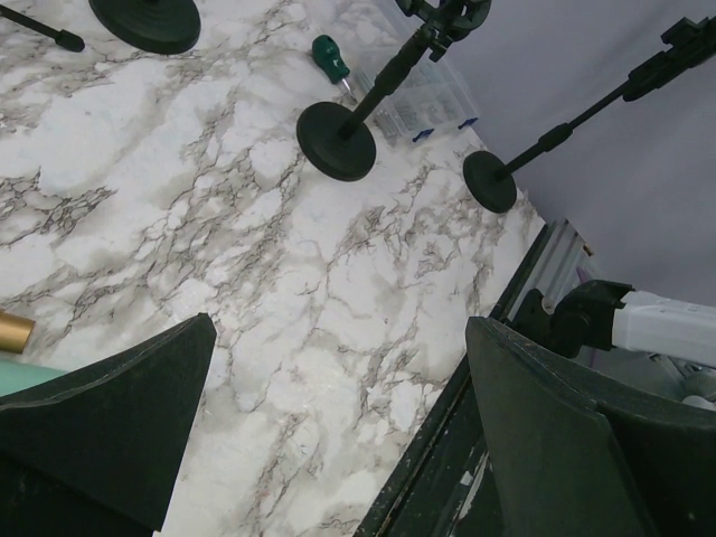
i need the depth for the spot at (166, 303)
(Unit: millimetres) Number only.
379
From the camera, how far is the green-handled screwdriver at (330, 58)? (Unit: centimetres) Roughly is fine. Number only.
58
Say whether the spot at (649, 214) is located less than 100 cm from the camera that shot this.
yes
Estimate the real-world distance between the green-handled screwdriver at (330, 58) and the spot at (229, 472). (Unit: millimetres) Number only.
505
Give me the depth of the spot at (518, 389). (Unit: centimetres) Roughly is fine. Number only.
10
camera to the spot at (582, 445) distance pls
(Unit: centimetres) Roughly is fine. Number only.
8
